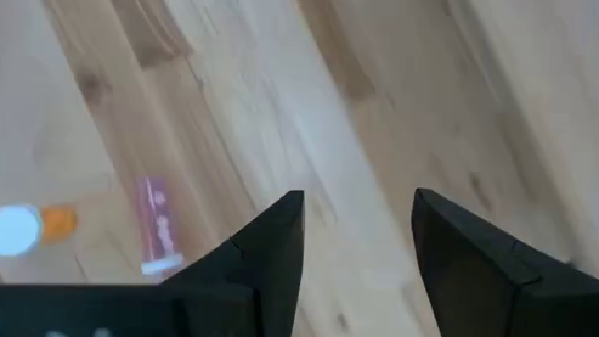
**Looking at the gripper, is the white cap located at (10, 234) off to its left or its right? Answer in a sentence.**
To reach the white cap located at (10, 234), the hand has to go left.

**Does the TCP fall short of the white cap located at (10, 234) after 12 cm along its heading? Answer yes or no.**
No

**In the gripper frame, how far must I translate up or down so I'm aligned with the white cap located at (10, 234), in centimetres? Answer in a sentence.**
On the wrist cam picture, the white cap located at (10, 234) is away from where the fingers aim, vertically, by 6.0 cm down.

